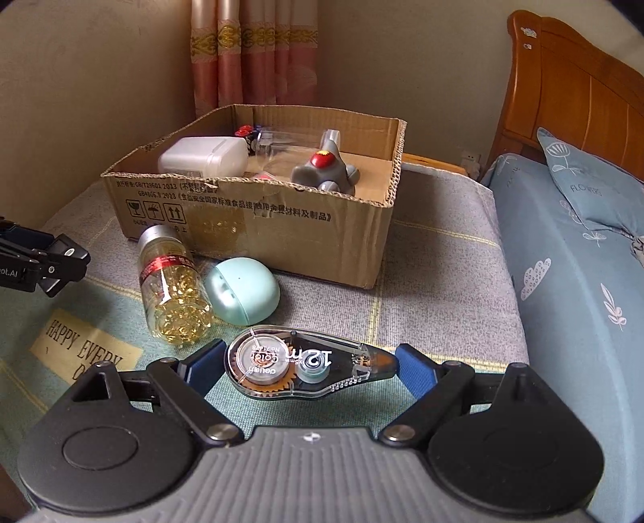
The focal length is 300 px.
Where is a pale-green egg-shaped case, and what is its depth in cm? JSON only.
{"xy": [244, 291], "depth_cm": 20.3}
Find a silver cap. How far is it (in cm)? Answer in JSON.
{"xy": [157, 234], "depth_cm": 21.3}
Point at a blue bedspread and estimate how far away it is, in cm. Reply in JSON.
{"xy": [564, 290], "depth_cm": 46.3}
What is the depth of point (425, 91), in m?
0.974
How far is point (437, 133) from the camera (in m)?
1.084
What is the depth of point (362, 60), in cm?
95.0
